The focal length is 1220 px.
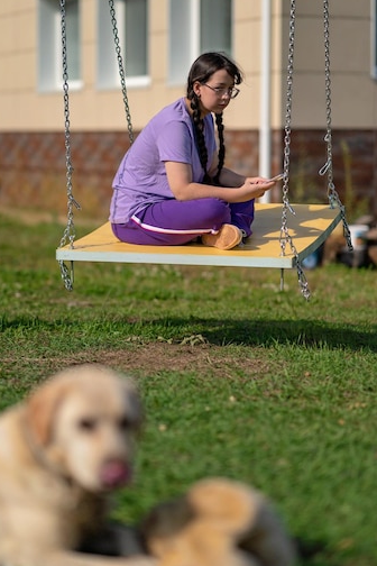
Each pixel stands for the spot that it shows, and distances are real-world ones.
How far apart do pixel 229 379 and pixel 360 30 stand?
7.03 meters

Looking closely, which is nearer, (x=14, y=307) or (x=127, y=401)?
(x=127, y=401)

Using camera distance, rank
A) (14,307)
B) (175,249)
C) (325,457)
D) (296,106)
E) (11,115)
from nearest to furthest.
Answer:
1. (325,457)
2. (175,249)
3. (14,307)
4. (296,106)
5. (11,115)

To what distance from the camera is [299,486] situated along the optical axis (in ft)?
12.4

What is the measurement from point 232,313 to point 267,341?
148 cm

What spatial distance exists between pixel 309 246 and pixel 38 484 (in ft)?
10.0

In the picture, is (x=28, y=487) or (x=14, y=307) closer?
(x=28, y=487)

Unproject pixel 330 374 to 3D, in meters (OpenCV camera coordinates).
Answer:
(0.65, 0.42, 5.55)

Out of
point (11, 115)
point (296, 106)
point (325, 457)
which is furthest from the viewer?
point (11, 115)

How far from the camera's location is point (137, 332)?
22.7 ft

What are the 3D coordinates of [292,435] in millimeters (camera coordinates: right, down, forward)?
(374, 547, 4394)

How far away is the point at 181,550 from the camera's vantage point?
302cm

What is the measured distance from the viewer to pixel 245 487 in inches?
123

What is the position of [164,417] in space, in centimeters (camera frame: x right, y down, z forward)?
(-9, 51, 464)

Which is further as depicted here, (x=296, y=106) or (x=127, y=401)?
(x=296, y=106)

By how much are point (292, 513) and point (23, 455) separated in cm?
89

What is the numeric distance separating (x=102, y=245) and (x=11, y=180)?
11.3 metres

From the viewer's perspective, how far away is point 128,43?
14703mm

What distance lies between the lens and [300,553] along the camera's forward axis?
3.26 m

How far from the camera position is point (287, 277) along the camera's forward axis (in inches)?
412

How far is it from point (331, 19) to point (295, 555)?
29.9 ft

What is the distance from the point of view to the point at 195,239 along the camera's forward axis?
20.4 ft

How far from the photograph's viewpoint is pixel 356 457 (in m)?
4.10
